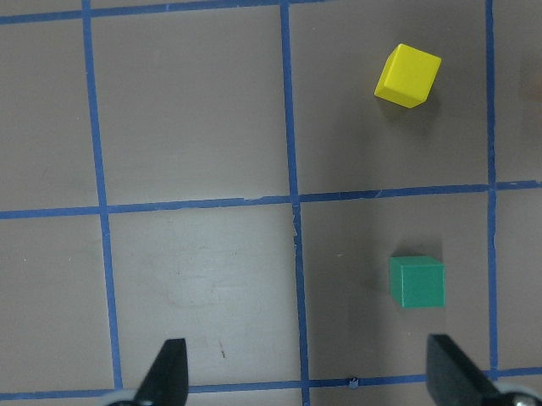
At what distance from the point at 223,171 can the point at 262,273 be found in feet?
0.44

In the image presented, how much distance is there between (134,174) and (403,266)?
33.4 cm

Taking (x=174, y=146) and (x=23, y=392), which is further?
(x=23, y=392)

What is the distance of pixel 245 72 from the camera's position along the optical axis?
465mm

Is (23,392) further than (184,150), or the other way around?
(23,392)

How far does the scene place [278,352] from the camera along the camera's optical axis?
1.650 feet

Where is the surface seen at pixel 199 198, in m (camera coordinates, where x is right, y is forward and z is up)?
(-0.095, 0.484, 0.005)

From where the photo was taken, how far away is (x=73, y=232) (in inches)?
19.24

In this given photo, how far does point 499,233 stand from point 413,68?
0.755 feet

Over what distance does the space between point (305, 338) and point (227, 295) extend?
0.370 ft

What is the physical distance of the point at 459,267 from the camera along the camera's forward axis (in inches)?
19.19

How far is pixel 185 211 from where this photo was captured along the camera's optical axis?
1.590 ft

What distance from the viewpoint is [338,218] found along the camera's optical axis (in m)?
0.48

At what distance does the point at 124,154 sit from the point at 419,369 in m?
0.46

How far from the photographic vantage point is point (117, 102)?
0.47m

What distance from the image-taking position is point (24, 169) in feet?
1.58

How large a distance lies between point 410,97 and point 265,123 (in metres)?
0.17

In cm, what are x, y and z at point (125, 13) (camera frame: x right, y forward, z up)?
(-17.6, 45.8, 21.9)

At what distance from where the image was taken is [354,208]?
0.48 meters

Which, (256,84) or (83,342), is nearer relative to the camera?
(256,84)

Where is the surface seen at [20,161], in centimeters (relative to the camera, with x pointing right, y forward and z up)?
(-31.2, 48.0, 5.0)
